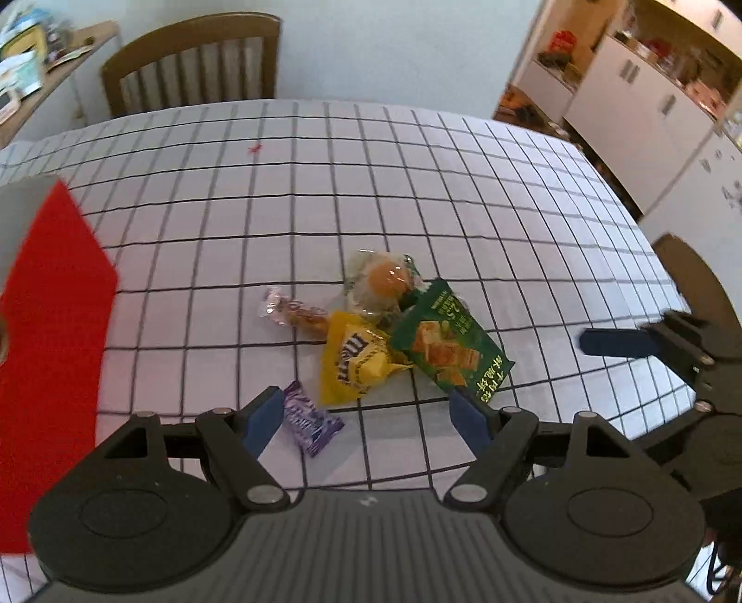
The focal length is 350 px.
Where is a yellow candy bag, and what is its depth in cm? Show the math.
Location: (359, 361)
Endpoints: (329, 320), (369, 389)
Size in pixels = sqrt((369 - 329)^2 + (389 - 320)^2) = 80 px
True size ≈ 4.7 cm
Depth = focal length * true size / size in pixels = 350 * 4.7 / 80 = 20.6 cm
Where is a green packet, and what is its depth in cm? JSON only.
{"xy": [439, 336], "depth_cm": 20.1}
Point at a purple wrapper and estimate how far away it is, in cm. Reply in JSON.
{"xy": [313, 426], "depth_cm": 19.3}
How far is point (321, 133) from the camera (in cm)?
34.4
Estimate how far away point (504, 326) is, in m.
0.26
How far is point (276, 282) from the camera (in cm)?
24.4
